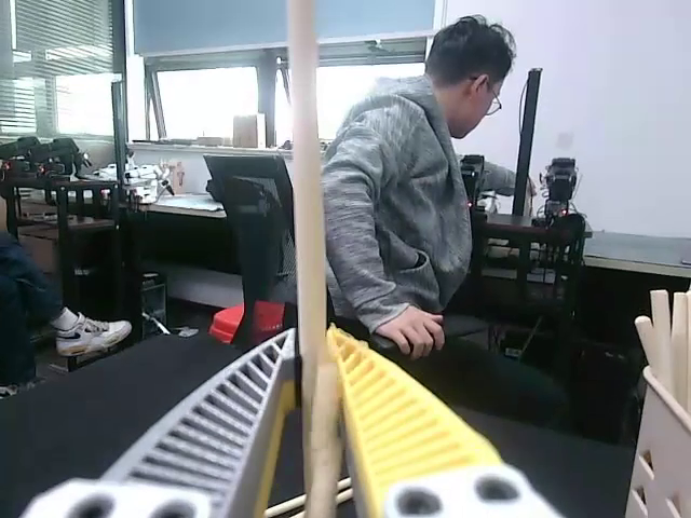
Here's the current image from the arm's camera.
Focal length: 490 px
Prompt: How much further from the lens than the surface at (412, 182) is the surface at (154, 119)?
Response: 1.80 m

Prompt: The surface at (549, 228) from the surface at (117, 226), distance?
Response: 1.48 m

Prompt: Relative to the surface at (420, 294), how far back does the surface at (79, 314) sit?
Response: 0.60 m

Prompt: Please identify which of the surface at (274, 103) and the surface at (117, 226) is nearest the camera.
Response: the surface at (117, 226)

